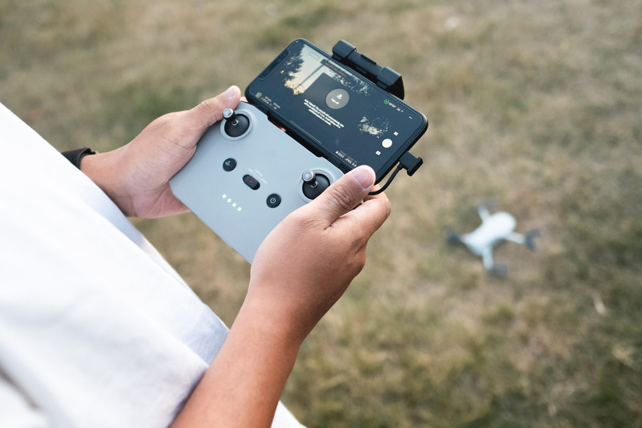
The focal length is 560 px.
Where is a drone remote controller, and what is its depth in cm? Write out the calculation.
Location: (249, 178)
Endpoints: (178, 199), (326, 159)
Apparent size = sqrt((326 - 178)^2 + (199 - 159)^2) = 153 px
True size: about 12.2 cm
Depth = focal length * true size / apparent size = 560 * 12.2 / 153 = 44.7 cm
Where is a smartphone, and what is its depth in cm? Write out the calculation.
Location: (335, 110)
Endpoints: (262, 72), (408, 148)
Apparent size = sqrt((408 - 262)^2 + (148 - 72)^2) = 165 px
True size: about 13.8 cm
Depth = focal length * true size / apparent size = 560 * 13.8 / 165 = 46.8 cm
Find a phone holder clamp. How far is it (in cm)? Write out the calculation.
Location: (368, 68)
Endpoints: (334, 46), (404, 92)
Apparent size = sqrt((404 - 334)^2 + (92 - 46)^2) = 84 px
True size: about 7.2 cm
Depth = focal length * true size / apparent size = 560 * 7.2 / 84 = 48.0 cm
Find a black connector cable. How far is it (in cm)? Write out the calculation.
Location: (403, 165)
Endpoints: (371, 195), (420, 157)
Apparent size = sqrt((420 - 371)^2 + (195 - 157)^2) = 62 px
True size: about 4.9 cm
Depth = focal length * true size / apparent size = 560 * 4.9 / 62 = 44.3 cm
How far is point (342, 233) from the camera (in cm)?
38.0
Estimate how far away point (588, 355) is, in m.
0.651
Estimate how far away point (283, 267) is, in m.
0.363
